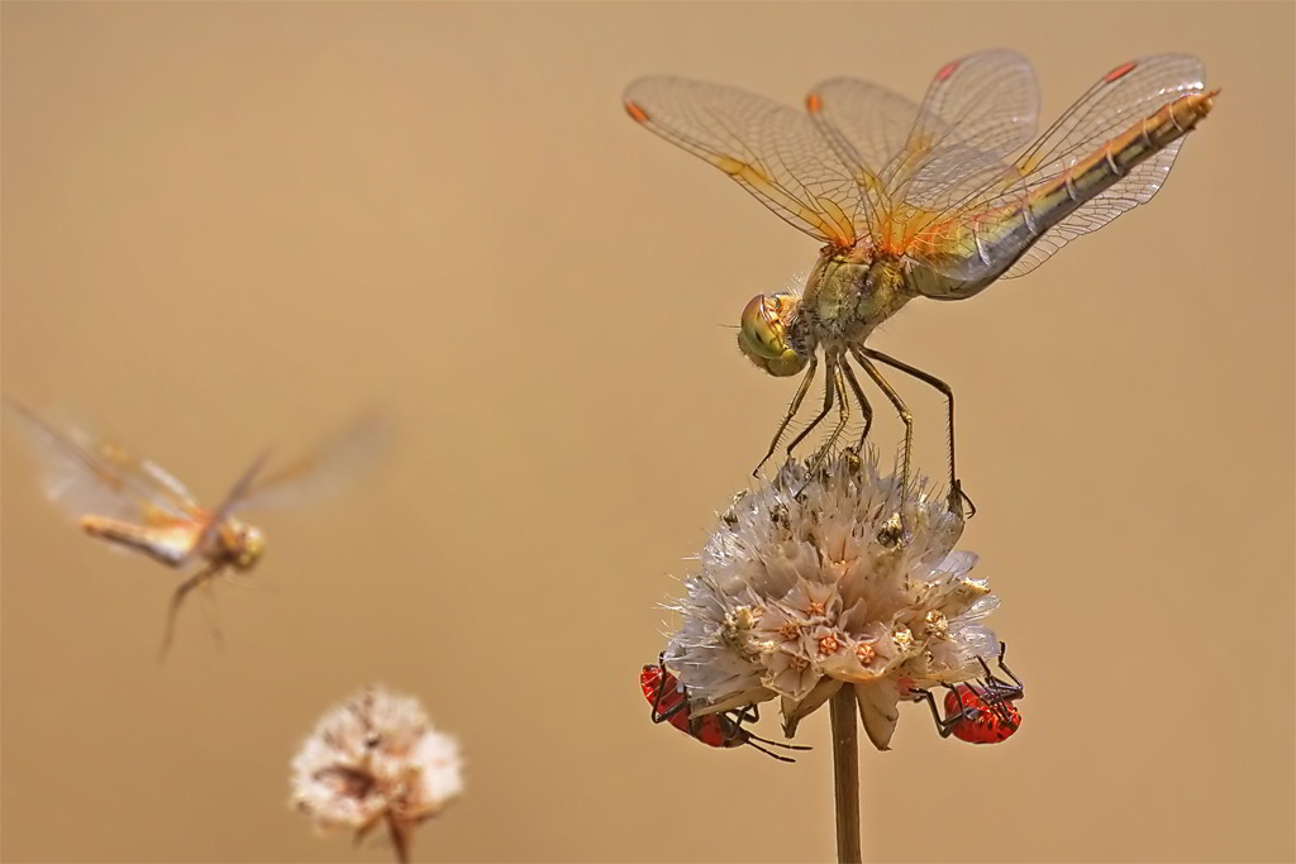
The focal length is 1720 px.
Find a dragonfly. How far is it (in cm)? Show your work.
Position in the image: (920, 201)
Edge pixels: (744, 310), (1210, 108)
Span in pixels = √((1210 − 744)² + (310 − 108)²) = 508 px
Real span ≈ 3.3 cm
Depth = focal length × real span / span in pixels = 1720 × 3.3 / 508 = 11.2 cm
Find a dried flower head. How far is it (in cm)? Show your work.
Position in the image: (832, 597)
Edge pixels: (671, 636), (970, 569)
Span in pixels = √((970 − 671)² + (636 − 569)²) = 306 px
Real span ≈ 1.9 cm
Depth = focal length × real span / span in pixels = 1720 × 1.9 / 306 = 10.7 cm
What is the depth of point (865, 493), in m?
0.110
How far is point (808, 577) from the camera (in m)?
0.109
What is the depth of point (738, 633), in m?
0.106
